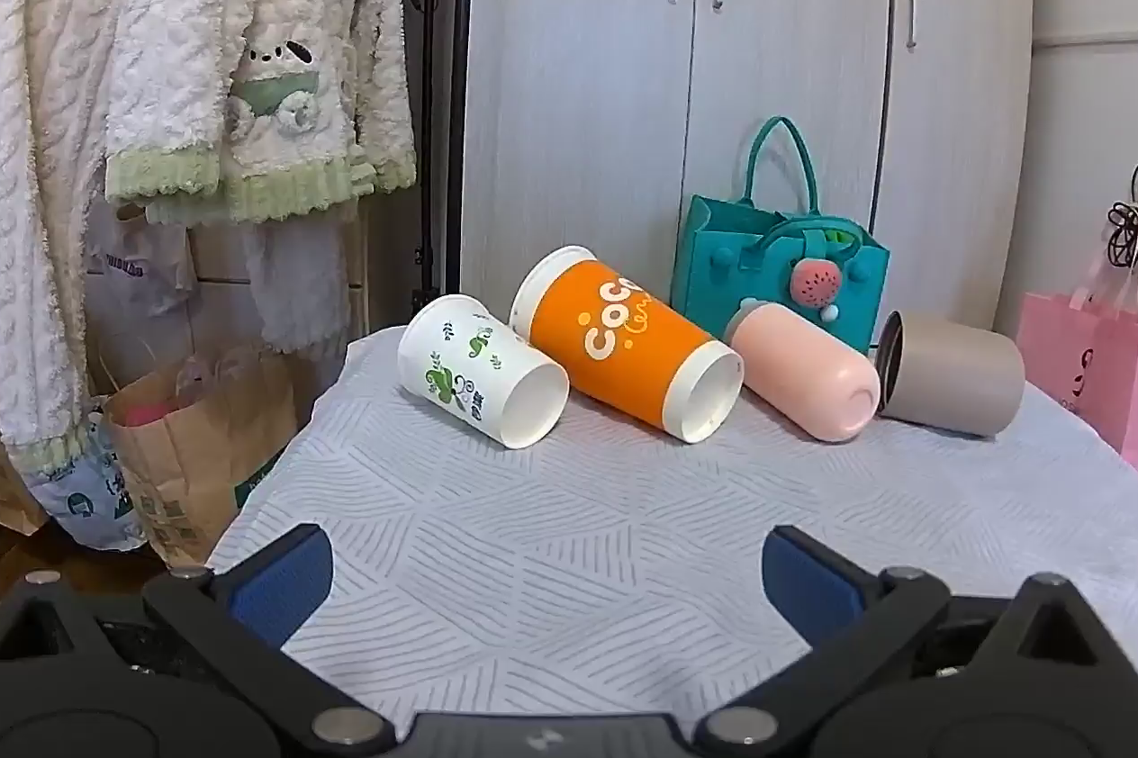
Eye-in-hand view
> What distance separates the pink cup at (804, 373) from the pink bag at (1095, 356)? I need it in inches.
Just about 30.8 inches.
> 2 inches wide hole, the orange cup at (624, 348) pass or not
no
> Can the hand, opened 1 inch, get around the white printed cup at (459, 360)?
no
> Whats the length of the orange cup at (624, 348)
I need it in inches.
6.0 inches end to end.
